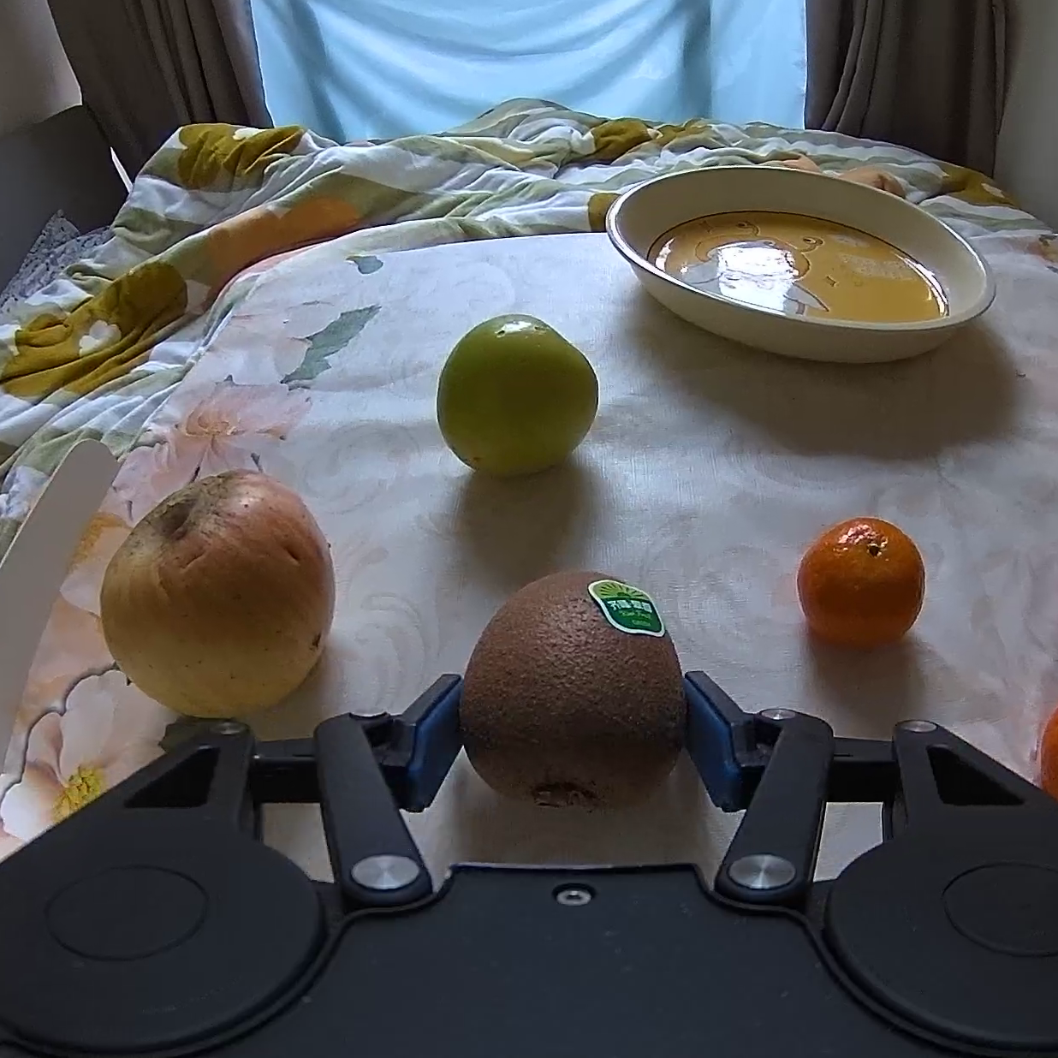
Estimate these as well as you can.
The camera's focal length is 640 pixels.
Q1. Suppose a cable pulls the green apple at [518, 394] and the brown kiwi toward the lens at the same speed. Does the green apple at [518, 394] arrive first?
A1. no

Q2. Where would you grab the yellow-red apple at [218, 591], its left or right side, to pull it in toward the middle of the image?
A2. right

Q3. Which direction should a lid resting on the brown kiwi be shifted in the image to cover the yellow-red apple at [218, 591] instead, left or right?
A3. left

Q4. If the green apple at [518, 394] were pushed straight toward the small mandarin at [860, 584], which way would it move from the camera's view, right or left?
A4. right

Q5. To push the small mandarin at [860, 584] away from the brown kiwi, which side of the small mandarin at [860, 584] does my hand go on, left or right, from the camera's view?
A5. left

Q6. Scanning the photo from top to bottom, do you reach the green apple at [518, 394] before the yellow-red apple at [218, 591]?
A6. yes

